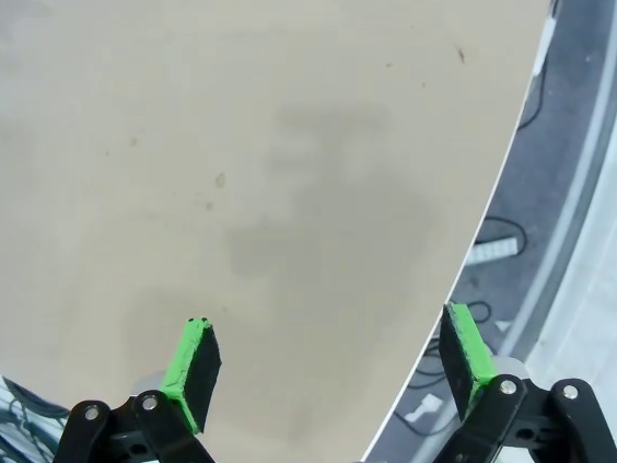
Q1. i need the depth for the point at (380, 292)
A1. About 34.7 centimeters.

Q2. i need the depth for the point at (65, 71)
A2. About 27.7 centimeters.

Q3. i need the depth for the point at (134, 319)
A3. About 33.3 centimeters.

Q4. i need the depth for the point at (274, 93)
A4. About 29.9 centimeters.

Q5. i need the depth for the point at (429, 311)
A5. About 35.6 centimeters.

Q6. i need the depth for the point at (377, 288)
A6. About 34.6 centimeters.

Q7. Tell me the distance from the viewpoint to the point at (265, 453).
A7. Close to 38.2 centimeters.

